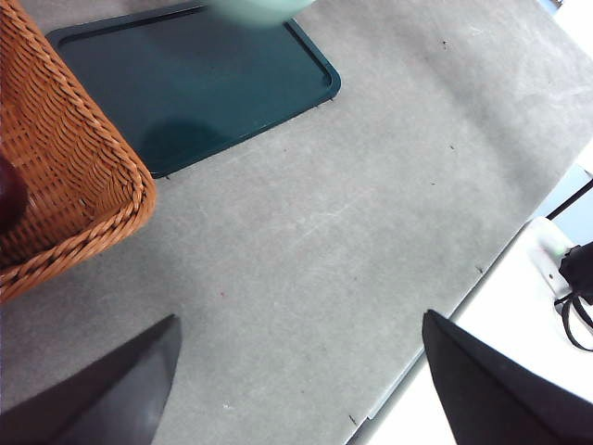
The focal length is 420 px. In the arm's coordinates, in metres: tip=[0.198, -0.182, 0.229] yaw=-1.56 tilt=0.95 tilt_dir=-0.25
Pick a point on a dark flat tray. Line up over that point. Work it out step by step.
Dark flat tray: at (184, 84)
Going straight down, the gripper lands at: (205, 416)
Gap right in the image: about -0.055 m
Gap up in the image: about 0.284 m
Image right, in the arm's axes = (cos(yaw), sin(yaw)) = (cos(-1.56), sin(-1.56)) = (0.011, -1.000)
Image up, in the arm's axes = (-sin(yaw), cos(yaw)) = (1.000, 0.011)
Move = gap right * image right + gap up * image up = -0.055 * (0.011, -1.000) + 0.284 * (1.000, 0.011) = (0.283, 0.058) m
Goal = tip + move = (0.198, -0.182) + (0.283, 0.058) = (0.481, -0.124) m
Distance to move = sqrt(0.283^2 + 0.058^2) = 0.289 m
Lined up before the move (within 0.02 m)? 0.289 >= 0.02, so no
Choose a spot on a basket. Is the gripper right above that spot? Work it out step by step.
Basket: at (66, 175)
Going straight down, the gripper lands at: (205, 416)
Gap right in the image: about -0.123 m
Gap up in the image: about 0.155 m
Image right, in the arm's axes = (cos(yaw), sin(yaw)) = (cos(-1.56), sin(-1.56)) = (0.011, -1.000)
Image up, in the arm's axes = (-sin(yaw), cos(yaw)) = (1.000, 0.011)
Move = gap right * image right + gap up * image up = -0.123 * (0.011, -1.000) + 0.155 * (1.000, 0.011) = (0.154, 0.125) m
Goal = tip + move = (0.198, -0.182) + (0.154, 0.125) = (0.352, -0.057) m
Distance to move = sqrt(0.154^2 + 0.125^2) = 0.198 m
Lined up (within 0.02 m)? 0.198 >= 0.02, so no
